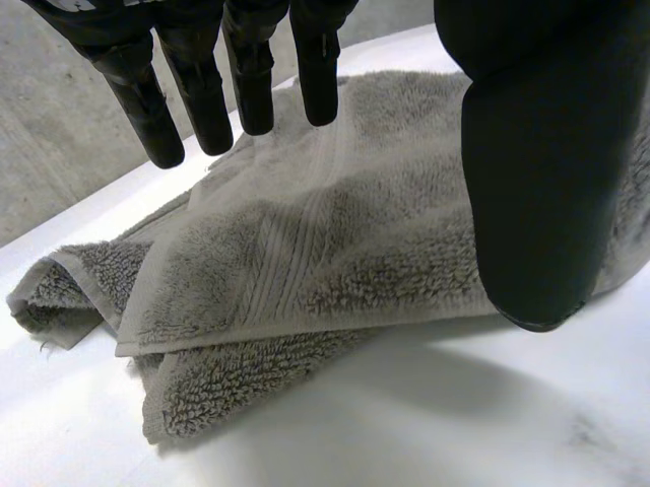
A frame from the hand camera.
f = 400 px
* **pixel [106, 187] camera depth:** 61 cm.
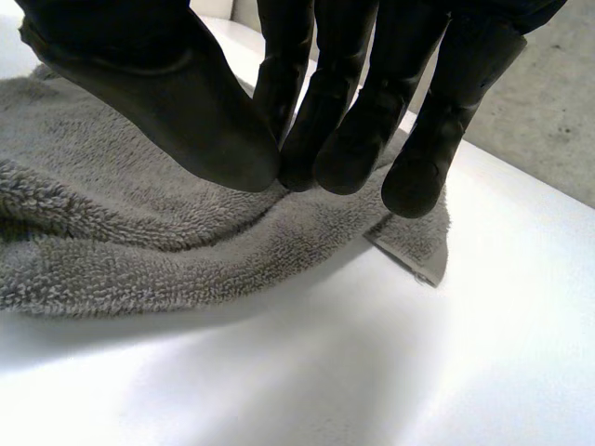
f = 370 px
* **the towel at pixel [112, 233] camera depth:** 18 cm.
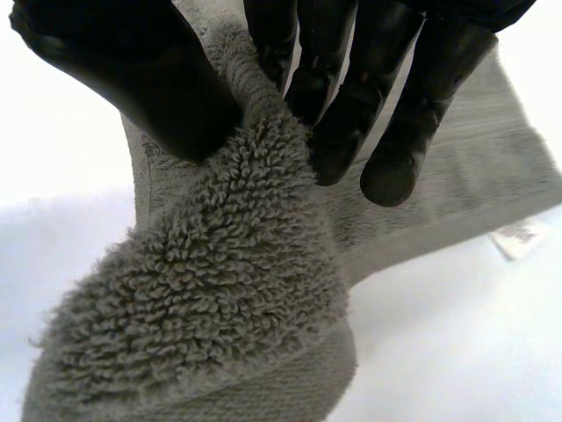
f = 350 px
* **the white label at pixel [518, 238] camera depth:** 26 cm.
